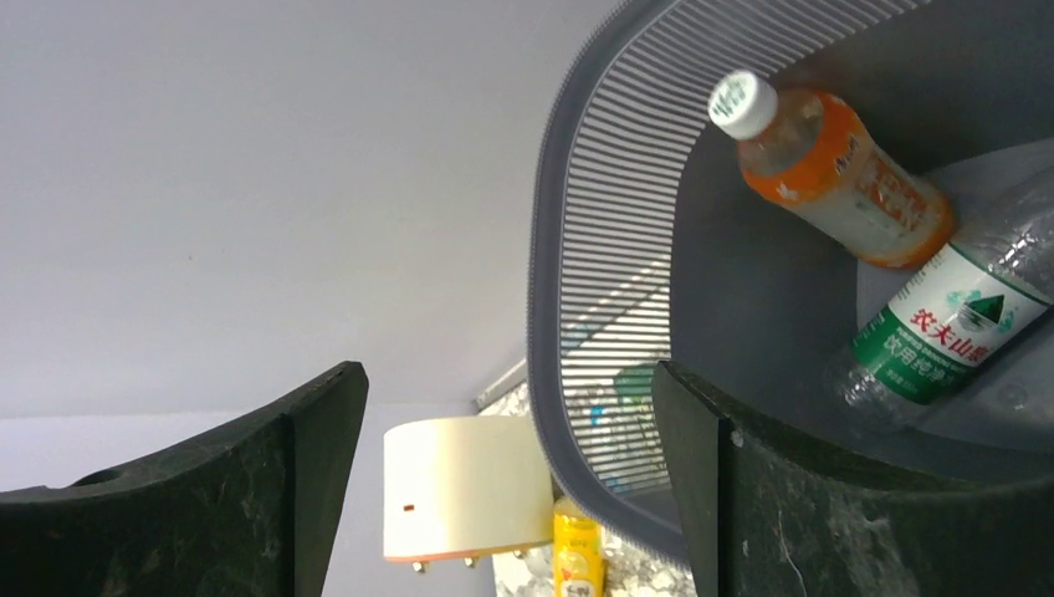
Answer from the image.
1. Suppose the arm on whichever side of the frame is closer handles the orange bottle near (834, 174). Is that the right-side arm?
yes
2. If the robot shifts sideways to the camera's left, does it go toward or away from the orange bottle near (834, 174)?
away from
